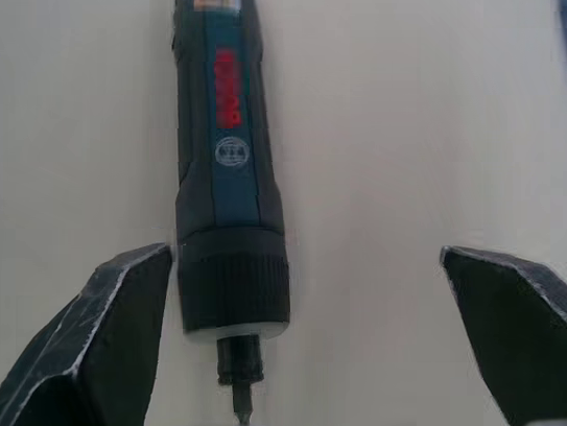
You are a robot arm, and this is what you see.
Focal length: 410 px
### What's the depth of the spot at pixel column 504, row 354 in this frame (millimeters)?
Roughly 77 mm from the viewpoint.

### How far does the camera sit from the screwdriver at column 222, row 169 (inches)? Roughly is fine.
Depth: 6 in.

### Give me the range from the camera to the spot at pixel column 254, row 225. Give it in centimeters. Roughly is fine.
I'd estimate 14 cm.

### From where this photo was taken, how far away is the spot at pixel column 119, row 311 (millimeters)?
Roughly 69 mm from the viewpoint.

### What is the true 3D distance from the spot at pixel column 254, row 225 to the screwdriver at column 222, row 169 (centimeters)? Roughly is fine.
That's roughly 2 cm.

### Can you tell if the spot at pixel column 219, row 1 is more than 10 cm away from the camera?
yes

